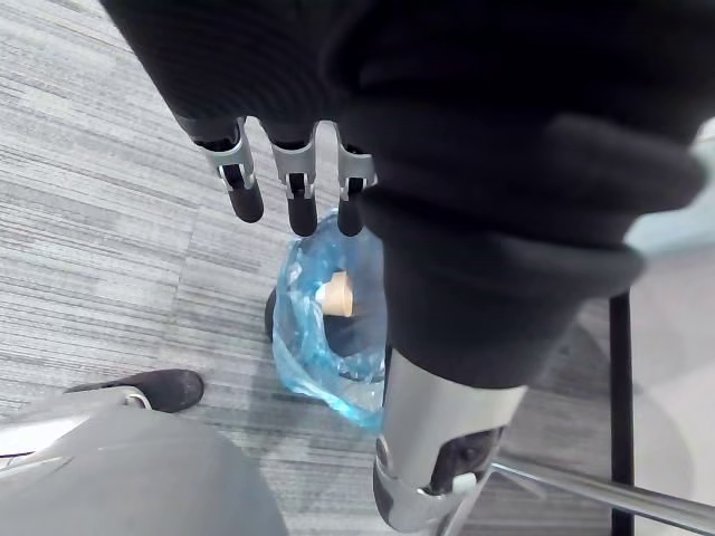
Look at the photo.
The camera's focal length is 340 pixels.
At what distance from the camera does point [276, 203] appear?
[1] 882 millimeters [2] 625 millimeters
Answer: 2
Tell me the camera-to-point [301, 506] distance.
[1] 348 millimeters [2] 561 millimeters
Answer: 2
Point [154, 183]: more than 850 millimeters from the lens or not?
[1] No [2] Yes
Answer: 1
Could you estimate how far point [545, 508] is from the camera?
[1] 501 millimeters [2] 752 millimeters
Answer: 2
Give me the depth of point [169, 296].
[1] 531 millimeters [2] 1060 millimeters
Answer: 1
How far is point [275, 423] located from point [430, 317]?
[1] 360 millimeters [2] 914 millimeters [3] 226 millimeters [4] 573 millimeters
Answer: 4
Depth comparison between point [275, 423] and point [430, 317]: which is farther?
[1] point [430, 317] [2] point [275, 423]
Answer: 2
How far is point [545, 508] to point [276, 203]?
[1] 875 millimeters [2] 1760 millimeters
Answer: 1
